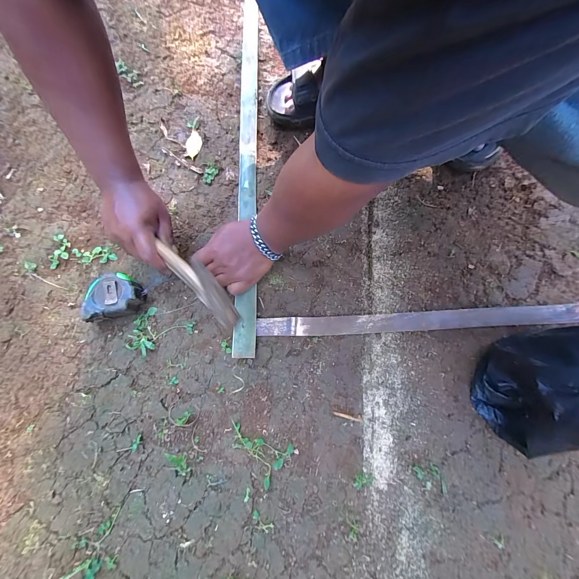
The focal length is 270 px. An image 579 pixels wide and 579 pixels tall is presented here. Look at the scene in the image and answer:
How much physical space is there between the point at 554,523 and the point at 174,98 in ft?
3.039

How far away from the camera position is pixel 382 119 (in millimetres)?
154

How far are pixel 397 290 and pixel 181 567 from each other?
1.571 feet

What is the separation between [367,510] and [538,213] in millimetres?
552

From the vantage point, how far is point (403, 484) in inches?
14.70

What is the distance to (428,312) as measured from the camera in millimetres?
422

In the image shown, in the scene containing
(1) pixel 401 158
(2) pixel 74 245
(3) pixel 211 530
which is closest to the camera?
(1) pixel 401 158

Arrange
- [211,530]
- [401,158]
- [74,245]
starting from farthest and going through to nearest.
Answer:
[74,245] > [211,530] > [401,158]

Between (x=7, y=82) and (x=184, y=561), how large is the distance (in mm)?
945

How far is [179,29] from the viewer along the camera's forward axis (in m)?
0.618

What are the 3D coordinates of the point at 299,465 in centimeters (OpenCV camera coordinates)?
(1.4, 24.6, 38.1)

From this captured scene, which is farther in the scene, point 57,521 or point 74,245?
point 74,245

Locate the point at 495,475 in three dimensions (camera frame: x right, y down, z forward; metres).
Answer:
(0.281, 0.253, 0.373)

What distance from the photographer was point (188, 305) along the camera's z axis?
443 mm

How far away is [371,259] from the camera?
45.4cm

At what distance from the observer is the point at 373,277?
0.446m

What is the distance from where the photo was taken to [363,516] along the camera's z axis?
364 mm

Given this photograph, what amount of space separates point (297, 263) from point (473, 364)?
12.12 inches

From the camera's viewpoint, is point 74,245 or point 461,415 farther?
point 74,245

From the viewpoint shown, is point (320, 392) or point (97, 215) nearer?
point (320, 392)

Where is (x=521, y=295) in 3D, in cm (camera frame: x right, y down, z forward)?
(37.1, 0.9, 43.8)

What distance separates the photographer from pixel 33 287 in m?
0.454

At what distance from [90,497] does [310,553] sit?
0.302 metres
